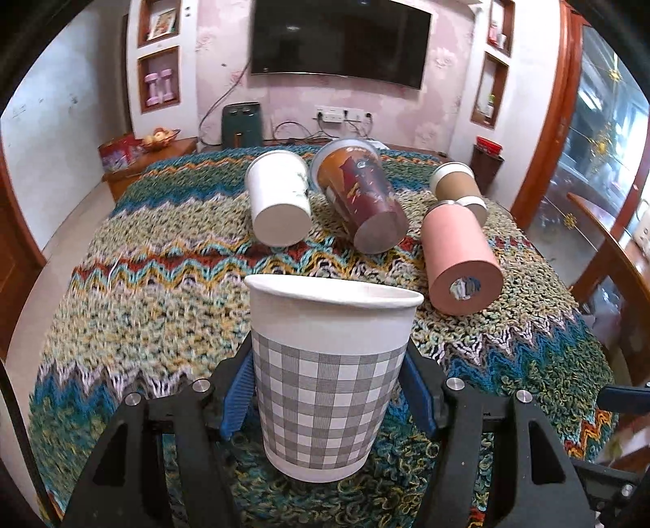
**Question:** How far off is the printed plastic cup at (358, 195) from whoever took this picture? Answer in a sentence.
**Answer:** I'd estimate 21.3 cm.

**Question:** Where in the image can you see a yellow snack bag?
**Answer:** There isn't a yellow snack bag in this view.

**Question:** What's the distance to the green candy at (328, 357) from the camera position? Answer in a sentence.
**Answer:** I'd need a view that shows the green candy, and this one doesn't.

